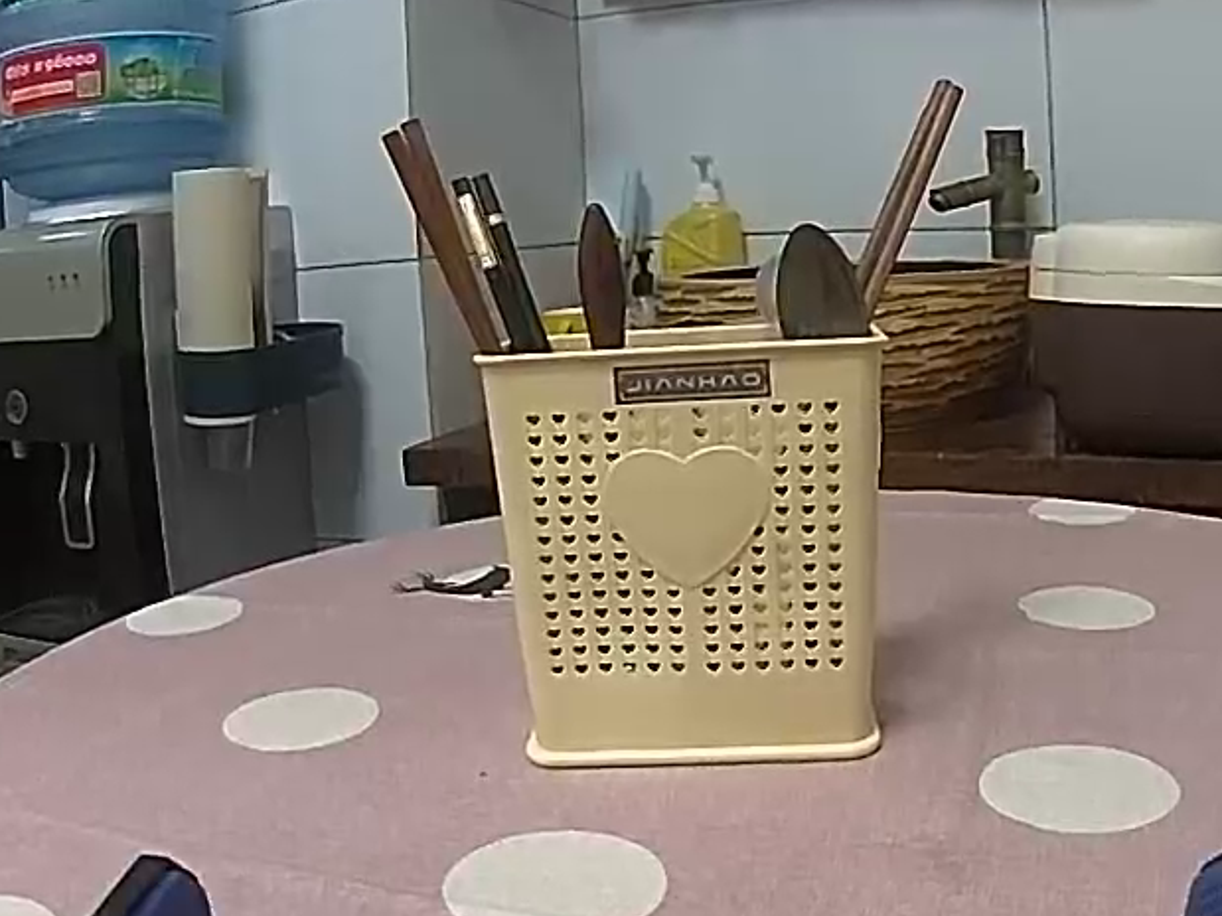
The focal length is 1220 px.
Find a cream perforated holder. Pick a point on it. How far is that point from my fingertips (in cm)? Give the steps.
Where the fingertips would meet: pixel (708, 851), depth: about 12.9 cm
Cream perforated holder: pixel (689, 484), depth: about 42.0 cm
Ahead = object depth - fingertip depth = 42.0 - 12.9 = 29.1 cm
Right of the fingertips: about -0.4 cm
Down from the fingertips: about -4.8 cm
Straight-line distance = sqrt(ahead^2 + right^2 + down^2) = sqrt(29.1^2 + (-0.4)^2 + (-4.8)^2) = 29.5 cm
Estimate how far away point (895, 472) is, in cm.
100.9
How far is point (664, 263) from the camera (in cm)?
144.5
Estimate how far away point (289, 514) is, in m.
1.255
